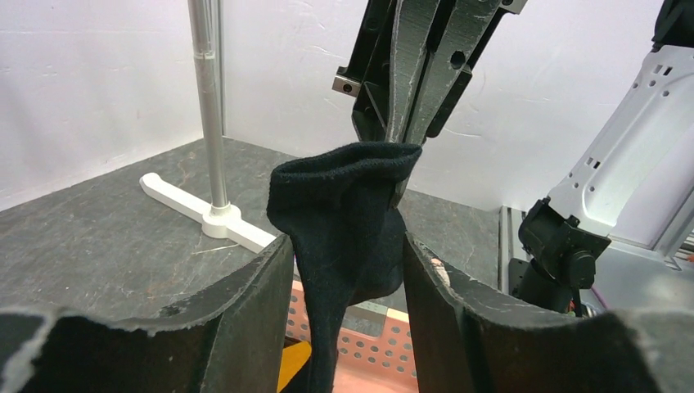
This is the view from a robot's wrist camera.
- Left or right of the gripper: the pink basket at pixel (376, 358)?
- With respect to the fingers, the pink basket at pixel (376, 358) is located on the right.
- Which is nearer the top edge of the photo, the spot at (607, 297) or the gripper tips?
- The gripper tips are closer to the top edge than the spot at (607, 297).
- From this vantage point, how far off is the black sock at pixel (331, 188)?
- Along the camera's viewing axis, the black sock at pixel (331, 188) is 137mm out.
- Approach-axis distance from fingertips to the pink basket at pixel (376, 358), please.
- The remaining forward travel before the fingers are even with the pink basket at pixel (376, 358) is 19mm.
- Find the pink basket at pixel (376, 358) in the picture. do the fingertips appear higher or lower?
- In the picture, the fingertips appear higher than the pink basket at pixel (376, 358).
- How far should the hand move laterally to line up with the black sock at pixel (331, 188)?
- Centering the tool tip on the black sock at pixel (331, 188) calls for a sideways translation of 6mm left.
